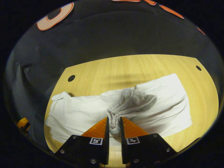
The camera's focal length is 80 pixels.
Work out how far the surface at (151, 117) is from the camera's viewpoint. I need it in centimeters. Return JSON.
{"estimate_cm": 15.5}
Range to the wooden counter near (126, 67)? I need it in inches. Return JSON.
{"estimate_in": 14.5}
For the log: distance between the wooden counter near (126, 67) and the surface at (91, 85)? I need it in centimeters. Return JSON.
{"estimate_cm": 19.8}
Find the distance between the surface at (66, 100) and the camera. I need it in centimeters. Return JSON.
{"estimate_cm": 28.0}
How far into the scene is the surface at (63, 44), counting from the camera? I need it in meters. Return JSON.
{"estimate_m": 0.320}
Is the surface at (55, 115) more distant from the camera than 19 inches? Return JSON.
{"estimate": false}
